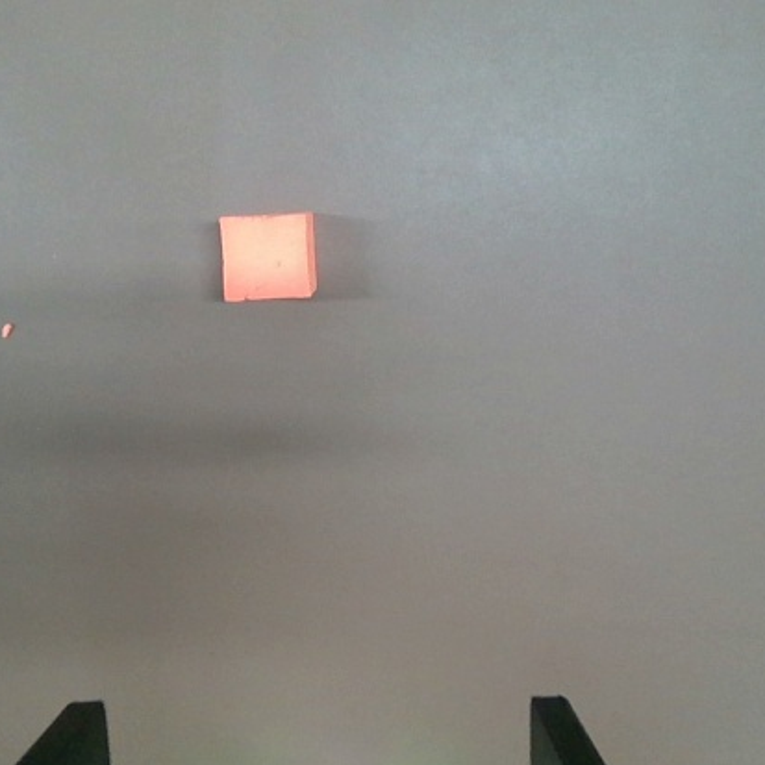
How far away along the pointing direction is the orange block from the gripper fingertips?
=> 37.9 centimeters
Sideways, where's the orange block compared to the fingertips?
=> Left by 5.6 centimeters
